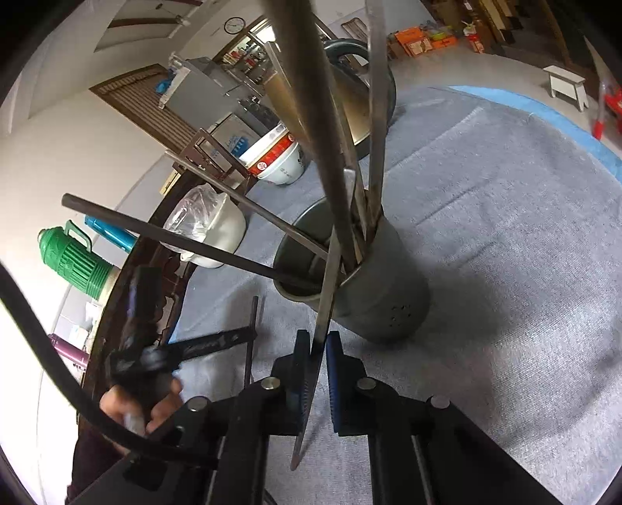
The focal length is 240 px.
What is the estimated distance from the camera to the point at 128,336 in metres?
0.16

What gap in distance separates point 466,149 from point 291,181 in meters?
0.35

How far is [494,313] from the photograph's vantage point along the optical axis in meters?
0.14

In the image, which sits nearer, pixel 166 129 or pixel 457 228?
pixel 457 228

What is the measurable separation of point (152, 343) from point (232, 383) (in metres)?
0.14

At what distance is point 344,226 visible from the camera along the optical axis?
0.279ft

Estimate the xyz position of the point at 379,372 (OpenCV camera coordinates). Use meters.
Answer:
(0.052, 0.080, 0.177)

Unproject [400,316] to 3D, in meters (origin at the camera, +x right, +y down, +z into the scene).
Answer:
(0.058, 0.029, 0.154)

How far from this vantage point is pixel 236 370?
11.67 inches

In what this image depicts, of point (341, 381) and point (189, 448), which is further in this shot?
point (341, 381)

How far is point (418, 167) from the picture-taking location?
26.2 centimetres

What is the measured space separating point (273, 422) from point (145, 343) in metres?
0.18

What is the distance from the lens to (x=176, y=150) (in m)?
2.00

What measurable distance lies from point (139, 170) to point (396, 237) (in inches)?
93.51

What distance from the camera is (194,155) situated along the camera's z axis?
1.34 meters

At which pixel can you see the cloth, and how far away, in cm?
(505, 233), 15.4 cm

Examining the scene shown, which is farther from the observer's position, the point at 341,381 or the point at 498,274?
the point at 498,274

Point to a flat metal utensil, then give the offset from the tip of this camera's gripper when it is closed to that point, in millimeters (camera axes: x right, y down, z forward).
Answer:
(325, 295), offset (4, -27, -21)

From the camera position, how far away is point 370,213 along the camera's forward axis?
10.9 cm
